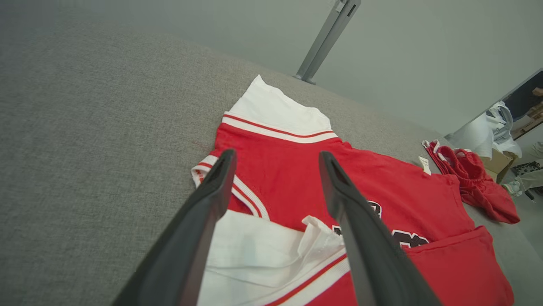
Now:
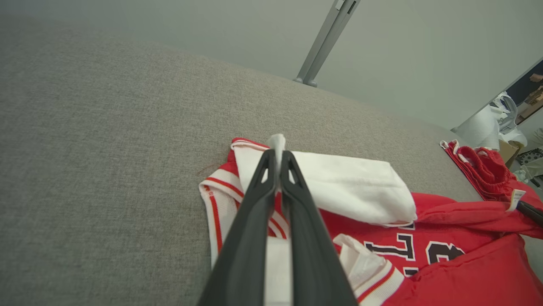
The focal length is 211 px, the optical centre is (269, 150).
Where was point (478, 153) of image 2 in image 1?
[457, 154]
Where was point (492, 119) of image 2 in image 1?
[486, 128]
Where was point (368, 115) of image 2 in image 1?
[354, 111]
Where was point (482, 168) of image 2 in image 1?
[458, 167]
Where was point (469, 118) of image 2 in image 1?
[464, 125]
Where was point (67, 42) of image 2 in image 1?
[89, 27]
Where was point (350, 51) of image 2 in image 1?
[349, 52]
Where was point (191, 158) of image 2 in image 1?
[189, 129]
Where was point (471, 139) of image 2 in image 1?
[465, 146]
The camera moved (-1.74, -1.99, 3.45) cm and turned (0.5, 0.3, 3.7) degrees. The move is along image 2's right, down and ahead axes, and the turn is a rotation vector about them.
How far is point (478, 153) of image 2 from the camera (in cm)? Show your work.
Match in image 1: (457, 154)
Lens distortion: too large to triangulate
Depth by eye ≈ 37.7 cm
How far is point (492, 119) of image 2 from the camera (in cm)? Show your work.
Match in image 1: (486, 128)
Lens distortion: too large to triangulate
Depth by eye ≈ 99.7 cm
